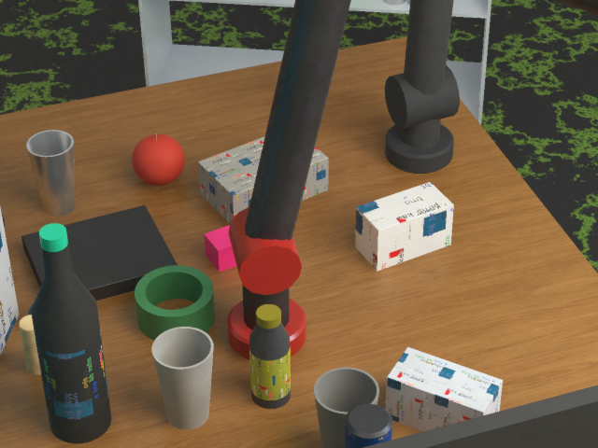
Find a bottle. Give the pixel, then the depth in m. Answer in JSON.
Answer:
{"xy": [270, 359], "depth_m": 1.754}

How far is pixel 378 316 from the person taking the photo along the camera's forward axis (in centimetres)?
193.9

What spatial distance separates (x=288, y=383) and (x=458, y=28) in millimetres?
2415

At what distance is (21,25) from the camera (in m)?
4.084

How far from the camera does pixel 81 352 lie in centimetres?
167.7

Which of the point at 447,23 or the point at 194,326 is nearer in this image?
the point at 194,326

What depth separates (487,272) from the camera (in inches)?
79.11

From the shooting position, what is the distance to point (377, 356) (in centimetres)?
188.0

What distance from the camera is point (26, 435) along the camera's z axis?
177.6cm

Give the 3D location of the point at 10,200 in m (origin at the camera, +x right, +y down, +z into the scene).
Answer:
(-0.427, -0.035, 2.148)

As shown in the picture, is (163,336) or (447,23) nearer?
(163,336)

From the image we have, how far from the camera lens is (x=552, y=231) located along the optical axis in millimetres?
2077

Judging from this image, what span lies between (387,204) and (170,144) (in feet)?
1.148

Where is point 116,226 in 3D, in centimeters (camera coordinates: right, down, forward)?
(-26.0, 0.3, 205.9)

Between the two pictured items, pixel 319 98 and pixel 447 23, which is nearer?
pixel 319 98

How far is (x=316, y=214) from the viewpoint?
2.115m

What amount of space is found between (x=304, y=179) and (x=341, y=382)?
24.5cm

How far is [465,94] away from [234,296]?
1443 millimetres
